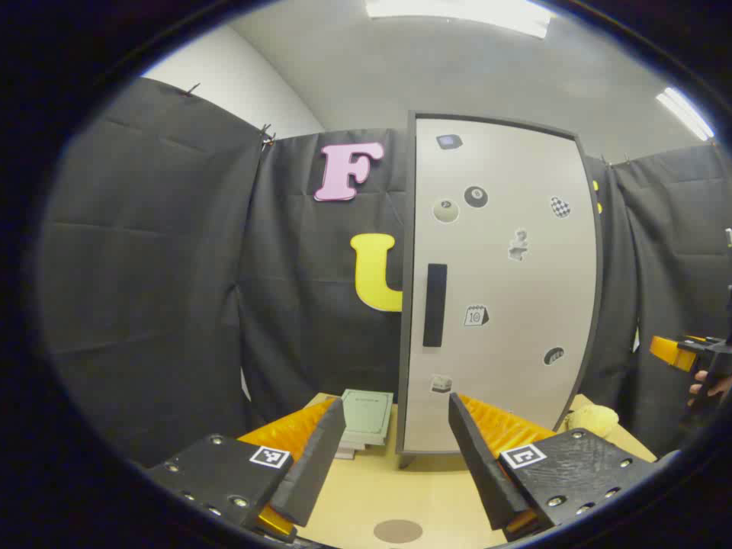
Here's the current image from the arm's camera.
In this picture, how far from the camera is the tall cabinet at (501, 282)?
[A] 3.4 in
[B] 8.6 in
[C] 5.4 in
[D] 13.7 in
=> D
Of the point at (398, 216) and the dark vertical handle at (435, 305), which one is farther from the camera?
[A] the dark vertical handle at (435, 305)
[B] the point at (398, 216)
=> B
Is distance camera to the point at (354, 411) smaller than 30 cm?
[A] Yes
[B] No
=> B
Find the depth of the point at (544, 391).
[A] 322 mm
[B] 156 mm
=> A
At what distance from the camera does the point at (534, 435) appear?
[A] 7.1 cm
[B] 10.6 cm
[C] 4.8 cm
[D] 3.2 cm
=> A
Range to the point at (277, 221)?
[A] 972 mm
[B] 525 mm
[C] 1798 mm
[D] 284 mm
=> A
